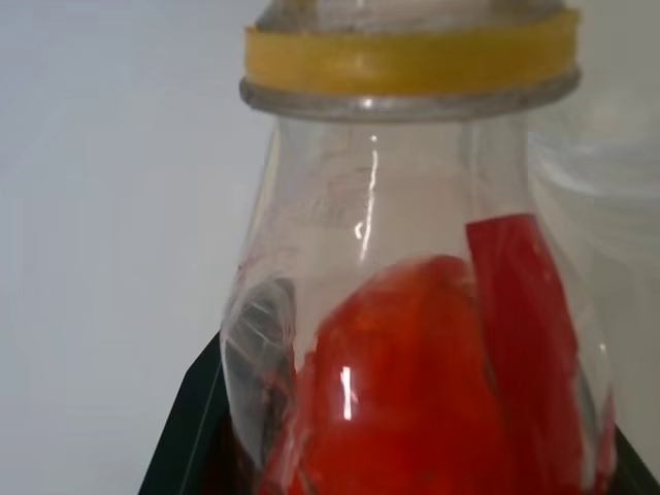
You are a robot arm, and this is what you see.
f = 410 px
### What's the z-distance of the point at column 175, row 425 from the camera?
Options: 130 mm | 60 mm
60 mm

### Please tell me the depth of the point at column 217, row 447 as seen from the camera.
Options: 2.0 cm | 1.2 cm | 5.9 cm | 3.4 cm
5.9 cm

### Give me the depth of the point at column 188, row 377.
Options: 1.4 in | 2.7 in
2.7 in

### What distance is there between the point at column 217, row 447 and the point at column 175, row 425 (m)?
0.007 m

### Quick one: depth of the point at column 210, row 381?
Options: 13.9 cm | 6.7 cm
6.7 cm

